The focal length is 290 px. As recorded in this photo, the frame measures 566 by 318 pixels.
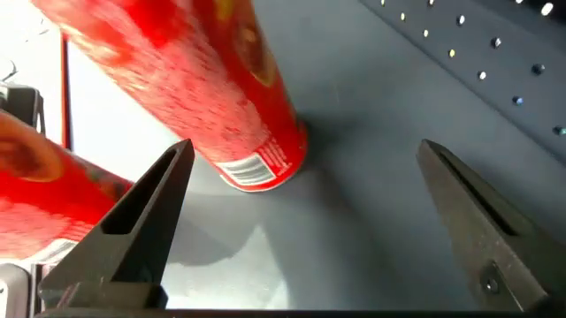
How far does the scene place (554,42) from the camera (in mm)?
130

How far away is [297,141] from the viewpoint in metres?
0.173

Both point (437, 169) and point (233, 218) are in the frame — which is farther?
point (233, 218)

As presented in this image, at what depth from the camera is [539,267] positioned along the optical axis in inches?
2.60

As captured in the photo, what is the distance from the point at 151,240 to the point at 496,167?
180 mm

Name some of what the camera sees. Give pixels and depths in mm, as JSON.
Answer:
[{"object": "red can", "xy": [221, 80], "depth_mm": 109}, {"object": "white barcode label", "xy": [256, 168], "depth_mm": 159}]

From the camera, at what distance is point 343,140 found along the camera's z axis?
0.193m

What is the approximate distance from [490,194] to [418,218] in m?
0.078

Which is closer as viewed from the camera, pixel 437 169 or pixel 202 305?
pixel 437 169

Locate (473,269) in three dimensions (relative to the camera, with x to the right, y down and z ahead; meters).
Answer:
(0.058, 0.033, 0.085)

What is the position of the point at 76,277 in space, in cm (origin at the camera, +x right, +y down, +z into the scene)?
(-4.7, 2.7, 6.5)

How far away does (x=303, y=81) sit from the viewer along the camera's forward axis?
0.222 meters

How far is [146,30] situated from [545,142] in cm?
19.7

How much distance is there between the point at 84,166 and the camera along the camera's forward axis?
0.172 meters

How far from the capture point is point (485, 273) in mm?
79

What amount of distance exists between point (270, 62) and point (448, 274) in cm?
13.8

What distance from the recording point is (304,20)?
252 mm
